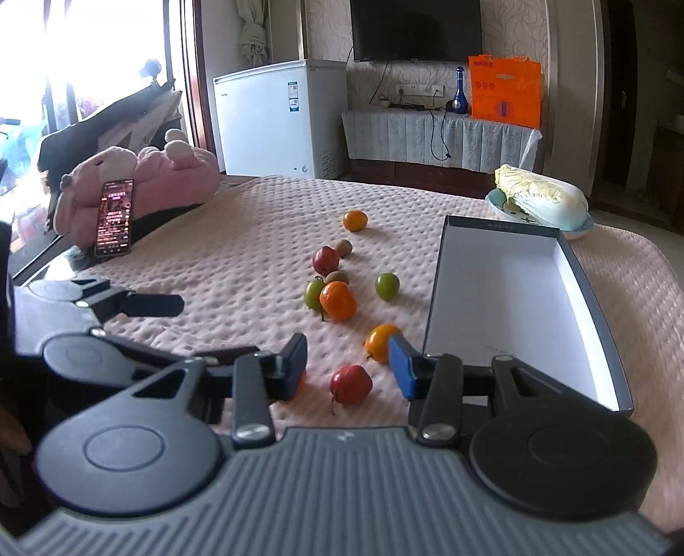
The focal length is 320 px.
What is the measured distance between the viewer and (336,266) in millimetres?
385

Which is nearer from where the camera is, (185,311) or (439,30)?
(185,311)

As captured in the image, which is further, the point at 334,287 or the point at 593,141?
the point at 593,141

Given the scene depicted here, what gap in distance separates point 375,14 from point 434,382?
2.42 m

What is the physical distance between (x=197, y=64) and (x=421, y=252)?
95.20 inches

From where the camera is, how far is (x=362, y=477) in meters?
0.04

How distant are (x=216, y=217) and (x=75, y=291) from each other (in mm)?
438

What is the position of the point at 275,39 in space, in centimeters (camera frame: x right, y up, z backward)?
(-61.3, 190.4, -216.4)

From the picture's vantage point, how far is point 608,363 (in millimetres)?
195

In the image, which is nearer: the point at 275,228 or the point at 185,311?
the point at 185,311

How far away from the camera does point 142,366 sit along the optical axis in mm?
120

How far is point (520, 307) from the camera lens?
31.0 centimetres

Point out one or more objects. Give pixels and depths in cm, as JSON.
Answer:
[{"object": "cabbage", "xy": [541, 201], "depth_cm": 44.1}, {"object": "red fruit", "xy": [351, 383], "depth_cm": 22.4}]

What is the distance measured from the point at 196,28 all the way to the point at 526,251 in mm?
2613

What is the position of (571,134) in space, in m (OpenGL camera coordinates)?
(1.457, 0.837, -1.555)

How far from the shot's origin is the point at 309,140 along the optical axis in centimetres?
185.2

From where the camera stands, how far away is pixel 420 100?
1982 millimetres

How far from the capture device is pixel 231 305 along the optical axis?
1.146 feet
